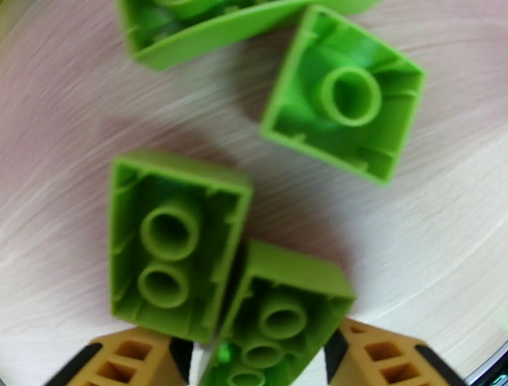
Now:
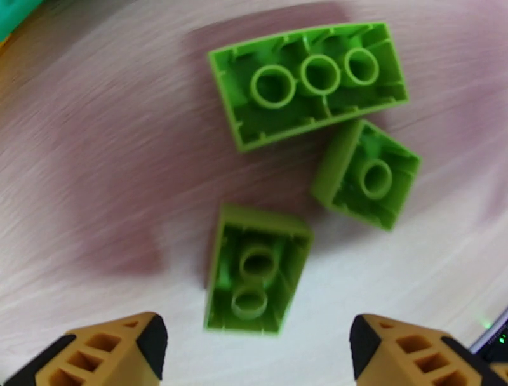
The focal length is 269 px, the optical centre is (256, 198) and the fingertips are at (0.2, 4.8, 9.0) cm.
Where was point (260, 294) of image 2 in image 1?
[175, 276]
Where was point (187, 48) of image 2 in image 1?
out of view
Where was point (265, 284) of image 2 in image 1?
[181, 262]
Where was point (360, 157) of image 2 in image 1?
[326, 65]
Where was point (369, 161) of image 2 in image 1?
[337, 69]
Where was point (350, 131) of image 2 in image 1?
[301, 26]
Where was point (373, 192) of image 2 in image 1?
[351, 119]
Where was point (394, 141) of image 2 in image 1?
[376, 39]
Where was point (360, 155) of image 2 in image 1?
[325, 62]
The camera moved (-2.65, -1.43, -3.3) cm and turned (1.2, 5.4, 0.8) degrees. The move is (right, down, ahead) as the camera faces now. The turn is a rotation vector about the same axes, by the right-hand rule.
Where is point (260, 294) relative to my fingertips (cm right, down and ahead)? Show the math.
In image 1: (175, 276)
Lens distortion: small
Without the rotation = (175, 276) rotated by (-1.2, -5.4, -0.8) degrees = (147, 286)
Shift in x = 147 - 260 = -113 px
Pixels from centre = 147 - 256 = -109 px
Depth = (focal length * move right - pixels from centre * move ahead) / shift = (269 * (-2.65) - (-109) * (-3.3)) / (-113) = (-712.85 - 359.7) / (-113) = -1072.55 / (-113) = 9.5 cm
Right of the camera = (x - centre x) * depth / focal length = (260 - 256) * 9.5 / 269 = 0.1 cm
Down from the camera = (y - centre y) * depth / focal length = (294 - 198) * 9.5 / 269 = 3.4 cm
From the fingertips = (right, down, depth) - fingertips = (0.1, 3.4, 9.5) - (0.2, 4.8, 9.0) = (-0.1, -1.4, 0.5) cm
Between the fingers? maybe
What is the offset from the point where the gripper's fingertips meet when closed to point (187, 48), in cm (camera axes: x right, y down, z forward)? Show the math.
In image 1: out of view, so can't triangulate
Depth by eye ≈ 8.5 cm
Right of the camera ≈ -2.6 cm
Down from the camera ≈ -5.6 cm
From the fingertips = (right, down, depth) - fingertips = (-2.6, -5.6, 8.5) - (0.2, 4.8, 9.0) = (-2.8, -10.4, -0.5) cm
Between the fingers? no
